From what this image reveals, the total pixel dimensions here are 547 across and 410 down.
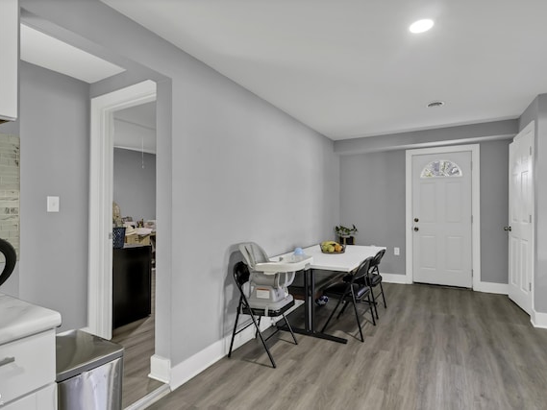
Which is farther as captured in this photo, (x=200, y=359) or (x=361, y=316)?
(x=361, y=316)

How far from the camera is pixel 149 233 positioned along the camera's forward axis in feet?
20.6

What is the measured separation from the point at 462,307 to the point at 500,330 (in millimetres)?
716

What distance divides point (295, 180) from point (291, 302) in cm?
173

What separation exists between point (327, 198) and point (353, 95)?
204 cm

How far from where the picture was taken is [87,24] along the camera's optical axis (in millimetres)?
1708

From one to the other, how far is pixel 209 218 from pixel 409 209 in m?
3.60

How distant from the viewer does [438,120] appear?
4082 mm

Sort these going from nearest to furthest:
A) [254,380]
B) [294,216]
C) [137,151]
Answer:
[254,380] → [294,216] → [137,151]

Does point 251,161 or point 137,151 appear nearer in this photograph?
point 251,161

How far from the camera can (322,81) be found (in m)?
2.87

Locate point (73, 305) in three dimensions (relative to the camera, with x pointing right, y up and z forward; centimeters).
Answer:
(-172, -87, 280)

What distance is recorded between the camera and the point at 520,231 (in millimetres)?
3714

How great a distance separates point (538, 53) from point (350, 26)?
1.52 meters

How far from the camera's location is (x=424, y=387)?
2117mm

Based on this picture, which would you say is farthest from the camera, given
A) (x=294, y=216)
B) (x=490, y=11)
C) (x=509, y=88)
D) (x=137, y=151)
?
(x=137, y=151)

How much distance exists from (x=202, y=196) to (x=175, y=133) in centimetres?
50

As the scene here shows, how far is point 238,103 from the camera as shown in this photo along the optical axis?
2.92 m

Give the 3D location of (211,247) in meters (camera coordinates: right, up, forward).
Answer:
(-0.49, -0.33, 2.54)

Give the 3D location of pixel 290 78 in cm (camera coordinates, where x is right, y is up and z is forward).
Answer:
(15, 112, 281)

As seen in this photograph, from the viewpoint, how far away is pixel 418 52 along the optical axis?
2324mm

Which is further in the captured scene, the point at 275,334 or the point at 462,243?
the point at 462,243

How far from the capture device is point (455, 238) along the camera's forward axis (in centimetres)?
467
